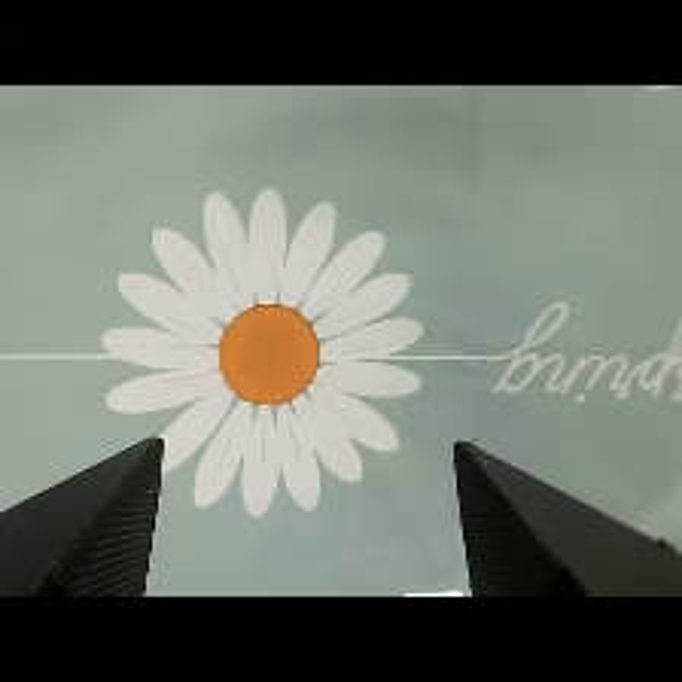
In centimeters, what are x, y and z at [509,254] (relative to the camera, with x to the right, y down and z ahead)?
(7.6, -3.9, 29.0)

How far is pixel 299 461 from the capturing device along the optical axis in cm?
27.9

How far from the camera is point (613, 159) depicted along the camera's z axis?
297 mm

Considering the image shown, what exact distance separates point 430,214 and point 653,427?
0.452 ft

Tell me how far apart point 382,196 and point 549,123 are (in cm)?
7.6

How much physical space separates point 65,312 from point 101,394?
0.103ft

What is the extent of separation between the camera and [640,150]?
30.0 centimetres

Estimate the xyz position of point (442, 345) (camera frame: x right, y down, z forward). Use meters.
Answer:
(0.049, -0.003, 0.287)

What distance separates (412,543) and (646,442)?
113mm

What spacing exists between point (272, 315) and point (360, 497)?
0.080m

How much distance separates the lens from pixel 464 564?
0.990ft

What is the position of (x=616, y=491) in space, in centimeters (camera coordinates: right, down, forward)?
(12.9, 6.0, 31.7)

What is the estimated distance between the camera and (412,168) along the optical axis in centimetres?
27.6

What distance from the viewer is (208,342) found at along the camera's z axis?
26.4 centimetres

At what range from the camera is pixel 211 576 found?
10.93 inches

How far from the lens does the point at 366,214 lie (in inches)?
10.77

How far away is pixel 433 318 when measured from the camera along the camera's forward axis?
285 mm

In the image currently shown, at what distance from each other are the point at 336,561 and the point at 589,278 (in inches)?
6.06
